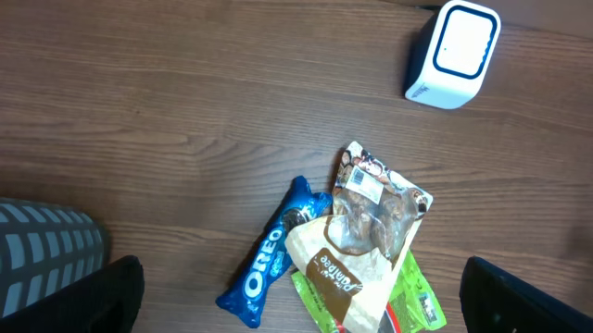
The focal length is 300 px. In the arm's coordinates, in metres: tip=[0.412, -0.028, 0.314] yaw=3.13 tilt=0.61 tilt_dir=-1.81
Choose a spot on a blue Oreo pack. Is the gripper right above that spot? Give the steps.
Blue Oreo pack: pixel (242, 301)
Spot straight below the gripper: (259, 223)
Gap right in the picture ≈ -0.020 m
Gap up in the picture ≈ -0.090 m
Picture right, in the arm's axes = (cos(yaw), sin(yaw)) = (cos(3.13), sin(3.13)) = (-1.000, 0.012)
Picture up, in the arm's axes = (-sin(yaw), cos(yaw)) = (-0.012, -1.000)
Move = gap right * picture right + gap up * picture up = -0.020 * (-1.000, 0.012) + (-0.090) * (-0.012, -1.000) = (0.021, 0.090) m
Target = tip + move = (0.412, -0.028) + (0.021, 0.090) = (0.433, 0.062) m
Distance to move = sqrt(0.021^2 + 0.090^2) = 0.092 m
Lined up (within 0.02 m)? 0.092 >= 0.02, so no
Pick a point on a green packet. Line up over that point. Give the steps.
Green packet: pixel (412, 314)
Spot straight below the gripper: (259, 223)
Gap right in the picture ≈ 0.207 m
Gap up in the picture ≈ -0.121 m
Picture right, in the arm's axes = (cos(yaw), sin(yaw)) = (cos(3.13), sin(3.13)) = (-1.000, 0.012)
Picture up, in the arm's axes = (-sin(yaw), cos(yaw)) = (-0.012, -1.000)
Move = gap right * picture right + gap up * picture up = 0.207 * (-1.000, 0.012) + (-0.121) * (-0.012, -1.000) = (-0.206, 0.123) m
Target = tip + move = (0.412, -0.028) + (-0.206, 0.123) = (0.206, 0.095) m
Distance to move = sqrt((-0.206)^2 + 0.123^2) = 0.240 m
Lined up before the move (within 0.02 m)? 0.240 >= 0.02, so no
